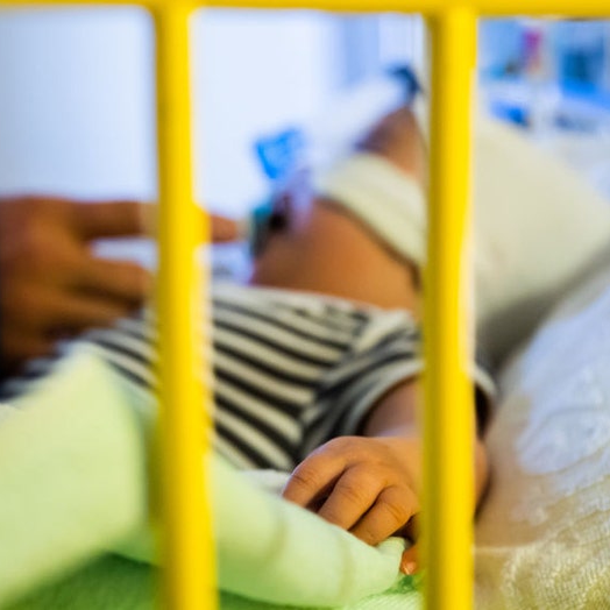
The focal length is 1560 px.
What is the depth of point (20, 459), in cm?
59.5
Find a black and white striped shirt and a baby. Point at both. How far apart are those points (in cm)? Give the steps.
Black and white striped shirt: at (285, 368), depth ~ 95.9 cm
Baby: at (323, 345), depth ~ 98.3 cm
Difference across the image ~ 2.7 cm
Depth difference = 98.3 - 95.9 = 2.4 cm
Total distance = sqrt(difference across the image**2 + depth difference**2) = sqrt(2.7**2 + 2.4**2) = 3.6 cm
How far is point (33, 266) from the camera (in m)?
1.052
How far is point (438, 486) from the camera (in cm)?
60.1
